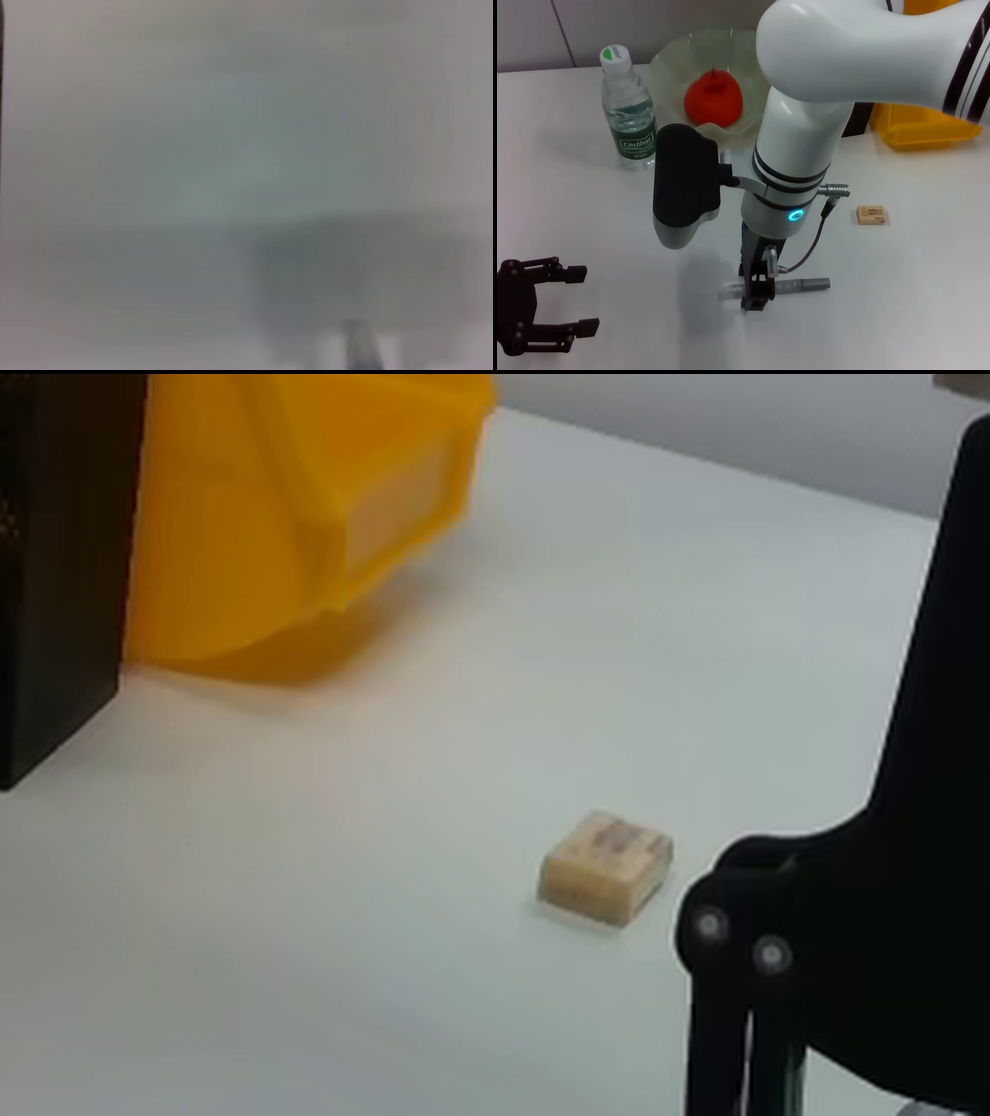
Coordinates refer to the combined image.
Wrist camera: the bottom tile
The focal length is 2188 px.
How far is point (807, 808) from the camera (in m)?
0.578
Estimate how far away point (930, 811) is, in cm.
26.9
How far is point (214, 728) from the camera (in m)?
0.558
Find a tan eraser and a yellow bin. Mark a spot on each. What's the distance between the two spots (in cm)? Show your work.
Tan eraser: at (606, 858), depth ≈ 50.0 cm
Yellow bin: at (228, 375), depth ≈ 52.6 cm
Difference in the image plane ≈ 14.7 cm
Depth difference = 52.6 - 50.0 = 2.6 cm
Total distance = √(difference in the image plane² + depth difference²) = √(14.7² + 2.6²) = 14.9 cm
